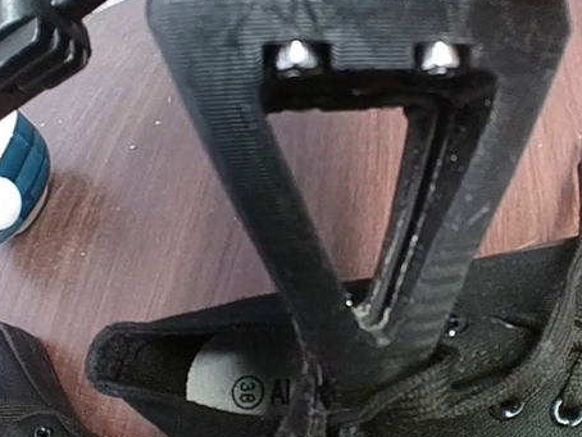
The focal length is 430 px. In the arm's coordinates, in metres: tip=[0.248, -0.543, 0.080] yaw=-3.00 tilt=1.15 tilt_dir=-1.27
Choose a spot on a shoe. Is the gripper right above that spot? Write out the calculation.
Shoe: pixel (13, 414)
Going straight down, the gripper lands at: (388, 420)
Offset right in the image ≈ -0.139 m
Offset up in the image ≈ -0.018 m
Image right, in the arm's axes = (cos(yaw), sin(yaw)) = (cos(-3.00), sin(-3.00)) = (-0.990, -0.141)
Image up, in the arm's axes = (-sin(yaw), cos(yaw)) = (0.141, -0.990)
Move = offset right * image right + offset up * image up = -0.139 * (-0.990, -0.141) + (-0.018) * (0.141, -0.990) = (0.135, 0.037) m
New position = tip + move = (0.248, -0.543) + (0.135, 0.037) = (0.383, -0.506) m
Length of the move = sqrt(0.135^2 + 0.037^2) = 0.140 m
Lined up (within 0.02 m)? 0.140 >= 0.02, so no
